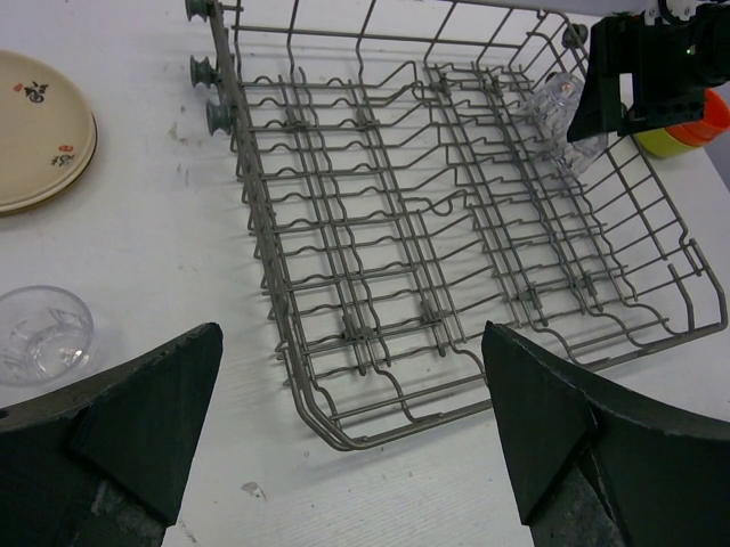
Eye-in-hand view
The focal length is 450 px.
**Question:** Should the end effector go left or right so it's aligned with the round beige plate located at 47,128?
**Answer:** Left.

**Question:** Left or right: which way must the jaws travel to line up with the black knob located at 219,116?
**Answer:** Left.

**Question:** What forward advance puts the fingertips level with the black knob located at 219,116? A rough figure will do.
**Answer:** 10 in.

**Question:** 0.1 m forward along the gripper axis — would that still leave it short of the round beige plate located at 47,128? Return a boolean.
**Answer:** True

